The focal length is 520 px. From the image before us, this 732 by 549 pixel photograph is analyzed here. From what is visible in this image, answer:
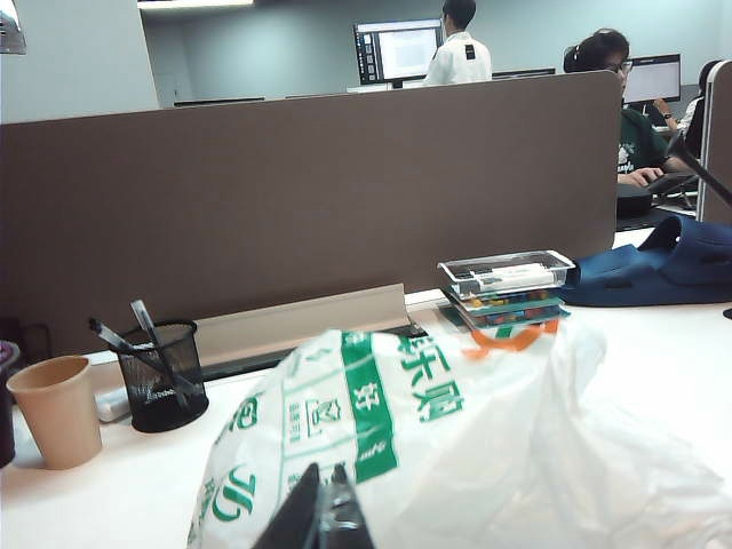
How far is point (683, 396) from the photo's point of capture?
0.53 meters

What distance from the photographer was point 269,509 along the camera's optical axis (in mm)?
255

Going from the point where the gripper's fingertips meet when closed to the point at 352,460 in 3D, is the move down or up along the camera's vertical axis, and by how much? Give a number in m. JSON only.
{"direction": "down", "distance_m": 0.058}

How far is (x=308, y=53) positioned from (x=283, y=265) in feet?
13.83

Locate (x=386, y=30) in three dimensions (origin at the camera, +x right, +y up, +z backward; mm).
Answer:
(79, 1916, -4066)

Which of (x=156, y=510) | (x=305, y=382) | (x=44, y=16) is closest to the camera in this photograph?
(x=305, y=382)

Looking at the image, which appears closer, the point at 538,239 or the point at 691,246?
the point at 691,246

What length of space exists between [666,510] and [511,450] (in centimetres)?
6.5

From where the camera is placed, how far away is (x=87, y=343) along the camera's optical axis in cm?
74.2

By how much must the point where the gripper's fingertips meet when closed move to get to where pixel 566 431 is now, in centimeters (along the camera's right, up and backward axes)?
(8.8, -2.6, -12.0)

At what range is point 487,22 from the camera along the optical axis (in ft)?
14.51

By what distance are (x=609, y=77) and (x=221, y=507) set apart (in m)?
0.86

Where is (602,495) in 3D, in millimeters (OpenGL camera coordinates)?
(86, -84, -199)

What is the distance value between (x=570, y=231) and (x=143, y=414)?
2.370 feet

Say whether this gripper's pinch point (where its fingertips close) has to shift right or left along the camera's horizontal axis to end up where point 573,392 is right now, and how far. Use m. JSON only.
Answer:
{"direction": "right", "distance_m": 0.094}

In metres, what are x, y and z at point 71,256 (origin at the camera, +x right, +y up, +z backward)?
(-0.411, 0.026, -0.705)

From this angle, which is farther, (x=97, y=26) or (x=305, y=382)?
(x=97, y=26)

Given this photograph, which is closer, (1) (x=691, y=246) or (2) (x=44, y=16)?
(1) (x=691, y=246)

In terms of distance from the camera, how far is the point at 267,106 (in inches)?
28.37

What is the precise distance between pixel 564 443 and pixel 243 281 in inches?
24.75

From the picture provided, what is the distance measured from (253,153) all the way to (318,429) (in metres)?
0.52

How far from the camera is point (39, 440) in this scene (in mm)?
507

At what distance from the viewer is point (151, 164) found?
70.1cm

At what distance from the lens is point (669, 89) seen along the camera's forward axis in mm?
4668

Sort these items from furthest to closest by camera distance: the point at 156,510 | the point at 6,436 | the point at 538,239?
the point at 538,239, the point at 6,436, the point at 156,510

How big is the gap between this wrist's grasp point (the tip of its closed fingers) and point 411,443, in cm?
17.3

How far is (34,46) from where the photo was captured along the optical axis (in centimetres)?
180.5
